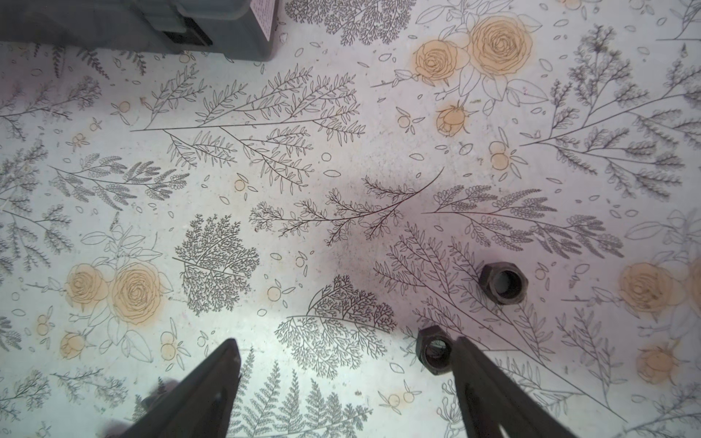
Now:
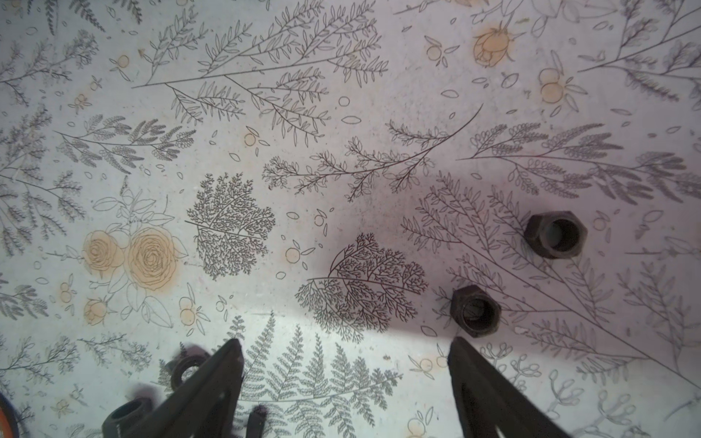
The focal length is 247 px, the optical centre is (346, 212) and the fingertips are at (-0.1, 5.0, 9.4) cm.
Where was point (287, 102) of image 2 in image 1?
[276, 154]
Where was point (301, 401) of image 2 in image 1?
[276, 436]
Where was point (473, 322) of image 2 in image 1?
[435, 360]
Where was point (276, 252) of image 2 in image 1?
[259, 290]
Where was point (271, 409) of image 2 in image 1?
out of view
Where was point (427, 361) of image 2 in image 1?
[395, 396]
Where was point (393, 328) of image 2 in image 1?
[364, 364]
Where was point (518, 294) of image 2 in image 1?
[474, 334]
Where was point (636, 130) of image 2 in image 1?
[566, 196]
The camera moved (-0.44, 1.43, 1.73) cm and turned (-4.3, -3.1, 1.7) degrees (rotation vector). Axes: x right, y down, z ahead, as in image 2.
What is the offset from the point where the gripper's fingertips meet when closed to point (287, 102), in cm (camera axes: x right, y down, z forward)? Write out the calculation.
In image 1: (276, 154)
Lens distortion: small, but non-square pixels can throw off triangulation
Estimated depth ≈ 15.0 cm
Right of the camera ≈ -3.6 cm
Down from the camera ≈ -6.3 cm
Offset = (right, down, depth) - fingertips = (-3.6, -6.3, 15.0) - (-0.1, 5.0, 9.4) = (-3.5, -11.3, 5.6) cm
Is that point where the fingertips would close? no
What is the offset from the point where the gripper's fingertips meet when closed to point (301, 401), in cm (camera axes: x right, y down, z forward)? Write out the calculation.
In image 1: (276, 436)
Lens distortion: small
With the camera's turn undone = (276, 436) rotated by (4.3, 3.1, -1.7) degrees = (300, 403)
Parallax in y = 403 - 401 = 2 px, too small to triangulate
Estimated depth ≈ 14.9 cm
Right of the camera ≈ -2.7 cm
Down from the camera ≈ 10.7 cm
Offset = (right, down, depth) - fingertips = (-2.7, 10.7, 14.9) - (-0.1, 5.0, 9.4) = (-2.6, 5.7, 5.5) cm
Is that point where the fingertips would close? no
